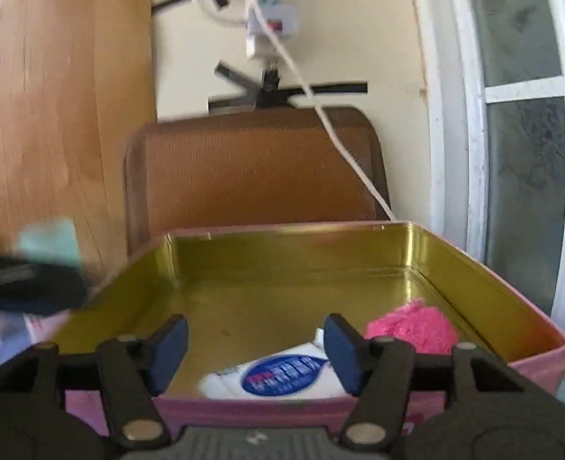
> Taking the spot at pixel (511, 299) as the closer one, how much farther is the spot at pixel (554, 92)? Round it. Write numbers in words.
ten centimetres
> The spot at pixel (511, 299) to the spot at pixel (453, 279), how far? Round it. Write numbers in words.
ten centimetres
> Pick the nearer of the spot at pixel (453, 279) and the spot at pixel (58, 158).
the spot at pixel (453, 279)
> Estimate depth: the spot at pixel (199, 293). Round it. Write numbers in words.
thirty-nine centimetres
